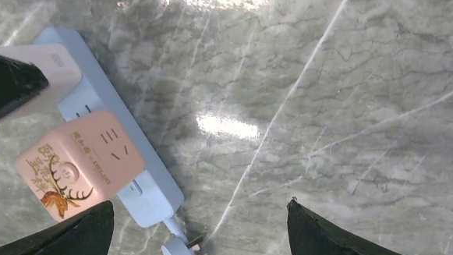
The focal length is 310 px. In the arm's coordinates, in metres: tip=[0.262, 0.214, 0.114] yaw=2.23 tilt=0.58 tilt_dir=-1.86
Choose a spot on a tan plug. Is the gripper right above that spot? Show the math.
Tan plug: pixel (86, 159)
Where the gripper would land: (251, 145)
Gap right in the image ≈ -0.085 m
Gap up in the image ≈ 0.006 m (measured parallel to the ground, though from here the point appears below the landing spot)
Image right, in the arm's axes = (cos(yaw), sin(yaw)) = (cos(2.23), sin(2.23)) = (-0.612, 0.790)
Image up, in the arm's axes = (-sin(yaw), cos(yaw)) = (-0.790, -0.612)
Move = gap right × image right + gap up × image up = -0.085 × (-0.612, 0.790) + 0.006 × (-0.790, -0.612) = (0.047, -0.071) m
New position = tip + move = (0.262, 0.214) + (0.047, -0.071) = (0.309, 0.143) m
Distance to move = √(0.047² + (-0.071)²) = 0.085 m
Lined up (within 0.02 m)? 0.085 ≥ 0.02, so no
